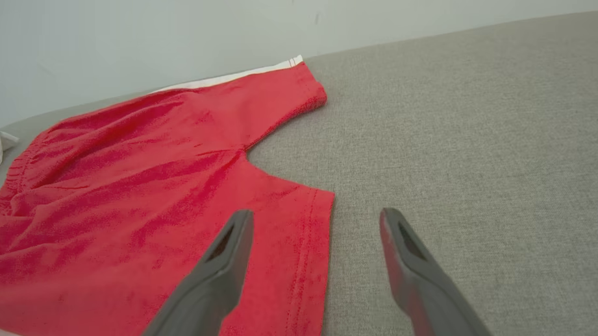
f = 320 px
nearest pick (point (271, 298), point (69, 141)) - Point (271, 298)
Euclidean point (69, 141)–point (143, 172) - 4.0 inches
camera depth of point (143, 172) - 10.6 inches
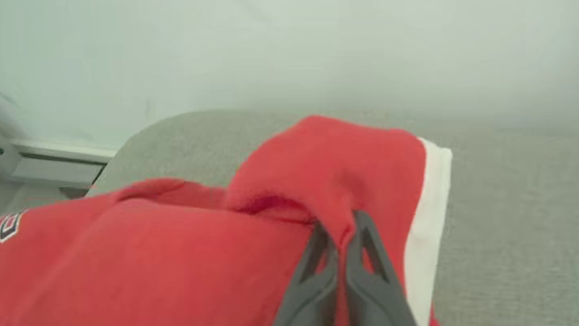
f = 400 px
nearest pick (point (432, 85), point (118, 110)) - Point (432, 85)
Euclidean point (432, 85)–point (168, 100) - 14.3 inches
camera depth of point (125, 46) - 20.8 inches
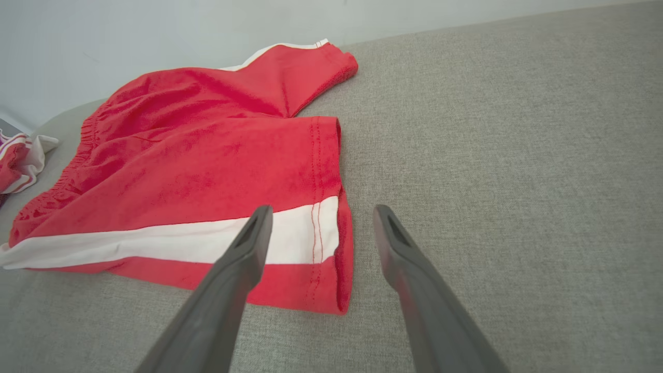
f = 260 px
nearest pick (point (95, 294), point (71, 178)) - Point (95, 294)
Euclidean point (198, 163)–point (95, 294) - 5.0 inches
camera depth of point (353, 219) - 6.5 inches
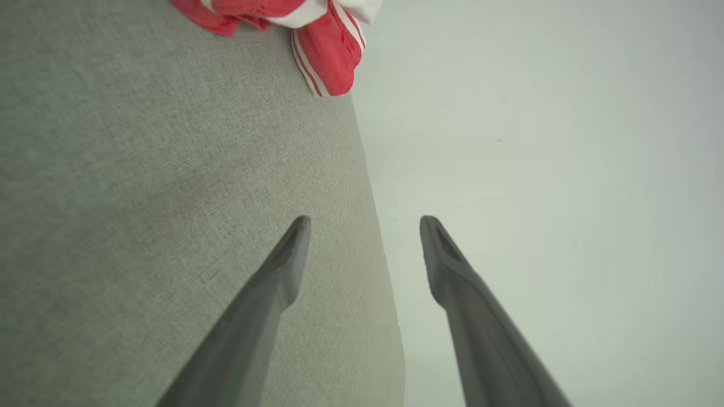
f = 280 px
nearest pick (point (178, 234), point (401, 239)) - Point (178, 234)
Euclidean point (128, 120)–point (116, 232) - 1.6 inches
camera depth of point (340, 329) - 10.1 inches
